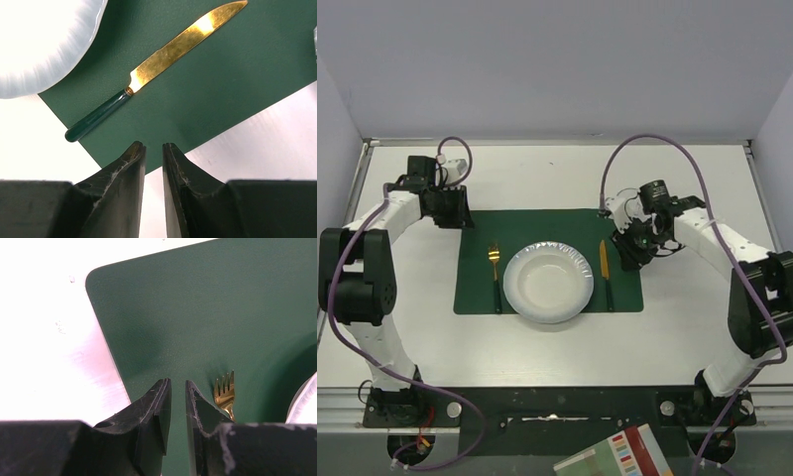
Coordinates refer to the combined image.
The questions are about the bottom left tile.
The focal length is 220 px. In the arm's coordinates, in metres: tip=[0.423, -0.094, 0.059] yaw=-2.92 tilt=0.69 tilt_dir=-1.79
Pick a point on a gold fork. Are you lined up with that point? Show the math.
Gold fork: pixel (224, 392)
Spot straight below the gripper: (161, 364)
Offset right in the picture: about 0.067 m
Offset up in the picture: about -0.037 m
Picture right, in the arm's axes = (cos(yaw), sin(yaw)) = (cos(-2.92), sin(-2.92)) = (-0.976, -0.220)
Picture up, in the arm's axes = (-sin(yaw), cos(yaw)) = (0.220, -0.976)
Move = offset right * picture right + offset up * picture up = 0.067 * (-0.976, -0.220) + (-0.037) * (0.220, -0.976) = (-0.074, 0.021) m
Goal = tip + move = (0.423, -0.094) + (-0.074, 0.021) = (0.349, -0.073) m
Length of the move = sqrt((-0.074)^2 + 0.021^2) = 0.077 m
Lined up (within 0.02 m)? 0.077 >= 0.02, so no
